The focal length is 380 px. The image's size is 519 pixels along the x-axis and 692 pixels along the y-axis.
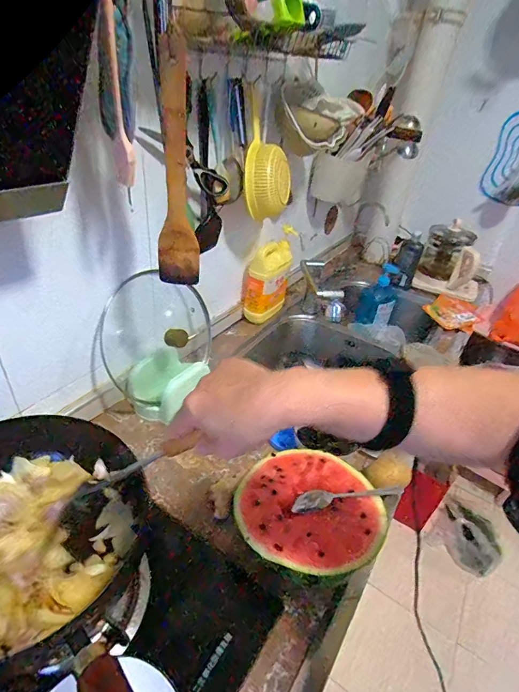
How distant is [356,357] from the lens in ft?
3.795

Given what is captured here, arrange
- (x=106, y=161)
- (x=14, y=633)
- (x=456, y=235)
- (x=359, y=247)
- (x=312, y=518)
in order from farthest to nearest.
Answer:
(x=359, y=247)
(x=456, y=235)
(x=106, y=161)
(x=312, y=518)
(x=14, y=633)

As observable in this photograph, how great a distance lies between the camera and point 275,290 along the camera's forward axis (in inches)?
40.49

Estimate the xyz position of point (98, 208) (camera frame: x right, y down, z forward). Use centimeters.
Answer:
(-25.4, -21.7, 60.3)

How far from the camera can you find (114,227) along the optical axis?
64.1cm

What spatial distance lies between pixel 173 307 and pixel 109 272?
20.4 cm

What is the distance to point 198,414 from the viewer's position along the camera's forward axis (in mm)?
308

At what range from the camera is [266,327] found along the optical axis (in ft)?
3.715

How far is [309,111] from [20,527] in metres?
0.878

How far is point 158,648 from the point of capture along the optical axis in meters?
0.450

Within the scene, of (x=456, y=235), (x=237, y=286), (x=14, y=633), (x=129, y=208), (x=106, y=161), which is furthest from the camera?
(x=456, y=235)

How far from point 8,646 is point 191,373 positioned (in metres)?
0.501

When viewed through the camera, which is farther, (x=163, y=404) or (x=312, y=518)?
(x=163, y=404)

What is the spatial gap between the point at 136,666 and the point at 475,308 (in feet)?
4.603

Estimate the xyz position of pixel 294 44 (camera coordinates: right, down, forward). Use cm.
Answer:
(5.6, -49.3, 62.3)

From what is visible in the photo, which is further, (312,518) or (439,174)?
(439,174)

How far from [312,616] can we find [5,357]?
22.41 inches

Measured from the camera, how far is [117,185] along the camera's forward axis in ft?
2.003

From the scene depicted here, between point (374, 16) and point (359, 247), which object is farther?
point (359, 247)

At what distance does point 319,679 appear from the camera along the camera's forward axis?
468 millimetres

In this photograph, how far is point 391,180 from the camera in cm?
134.8

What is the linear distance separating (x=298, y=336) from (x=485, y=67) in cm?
99.4

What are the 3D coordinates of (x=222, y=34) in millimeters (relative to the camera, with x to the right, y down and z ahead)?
(-58, -488, 598)
